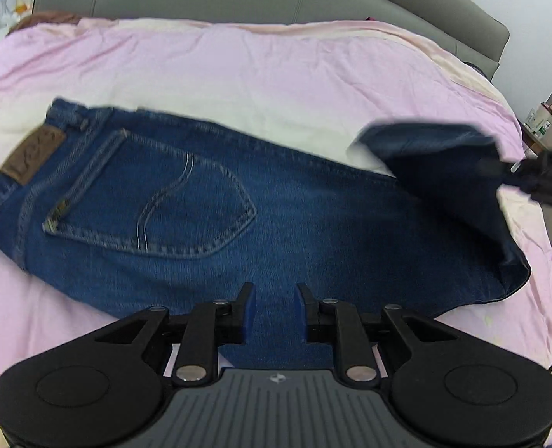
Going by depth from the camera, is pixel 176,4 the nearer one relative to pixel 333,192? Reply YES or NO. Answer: NO
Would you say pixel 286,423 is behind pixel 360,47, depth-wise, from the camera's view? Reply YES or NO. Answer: NO
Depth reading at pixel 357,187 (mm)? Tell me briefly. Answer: 366 millimeters, roughly.
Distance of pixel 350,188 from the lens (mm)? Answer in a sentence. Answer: That's 359 millimeters.
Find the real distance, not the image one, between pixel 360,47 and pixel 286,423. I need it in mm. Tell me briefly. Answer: Best guess: 800 millimeters.
